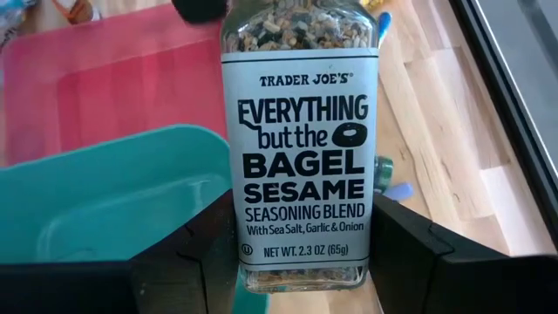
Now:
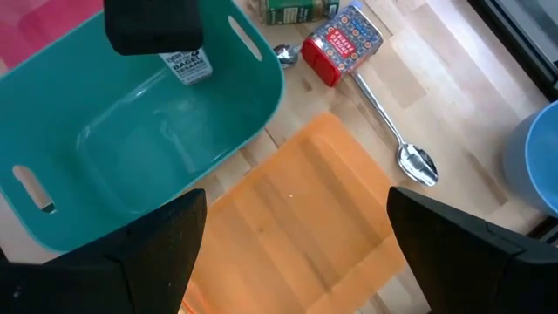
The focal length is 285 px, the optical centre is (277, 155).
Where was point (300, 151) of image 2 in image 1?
out of view
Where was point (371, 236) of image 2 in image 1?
out of view
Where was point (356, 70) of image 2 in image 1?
hidden
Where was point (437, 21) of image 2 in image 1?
[501, 243]
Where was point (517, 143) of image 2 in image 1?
out of view
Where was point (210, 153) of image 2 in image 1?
hidden
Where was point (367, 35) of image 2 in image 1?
hidden
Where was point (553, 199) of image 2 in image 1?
out of view
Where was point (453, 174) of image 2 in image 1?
out of view
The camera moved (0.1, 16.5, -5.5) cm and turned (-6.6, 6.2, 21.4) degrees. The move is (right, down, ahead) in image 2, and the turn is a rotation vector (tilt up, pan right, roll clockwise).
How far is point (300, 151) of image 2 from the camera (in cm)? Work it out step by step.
Same point in image 1: out of view, so can't triangulate
Estimated depth ≈ 38.2 cm
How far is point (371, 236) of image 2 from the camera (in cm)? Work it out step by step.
Same point in image 1: out of view, so can't triangulate
Estimated depth ≈ 36.9 cm
